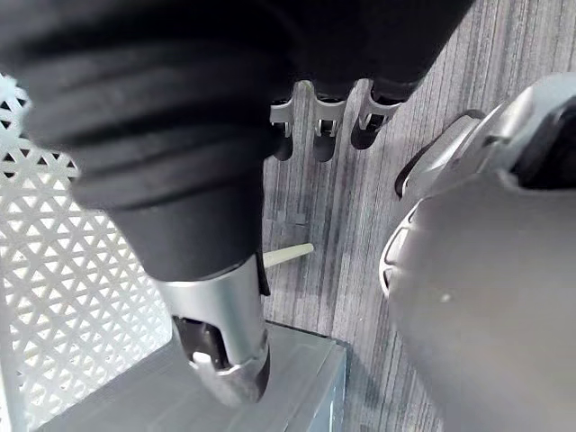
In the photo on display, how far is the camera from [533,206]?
114mm

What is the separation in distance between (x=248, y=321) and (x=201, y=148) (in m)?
0.04

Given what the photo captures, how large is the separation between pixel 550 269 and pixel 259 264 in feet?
0.34

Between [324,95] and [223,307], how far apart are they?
0.11m

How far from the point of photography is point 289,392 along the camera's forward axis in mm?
469

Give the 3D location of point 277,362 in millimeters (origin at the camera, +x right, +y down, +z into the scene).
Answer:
(-5, 279, 559)

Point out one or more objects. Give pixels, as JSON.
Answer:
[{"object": "basket wall", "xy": [54, 297]}]

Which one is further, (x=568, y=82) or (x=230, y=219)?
(x=568, y=82)

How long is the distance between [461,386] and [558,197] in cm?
8.6

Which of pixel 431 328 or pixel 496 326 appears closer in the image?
pixel 496 326

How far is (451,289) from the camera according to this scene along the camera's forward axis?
0.440 feet

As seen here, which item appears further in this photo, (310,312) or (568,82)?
(310,312)

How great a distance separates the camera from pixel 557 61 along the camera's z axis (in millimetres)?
442

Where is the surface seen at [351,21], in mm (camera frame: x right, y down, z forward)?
(15, -43, 58)

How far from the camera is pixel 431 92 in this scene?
0.52 meters

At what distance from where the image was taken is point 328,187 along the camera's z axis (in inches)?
24.16

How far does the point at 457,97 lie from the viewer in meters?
0.50

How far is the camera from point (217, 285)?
6.1cm
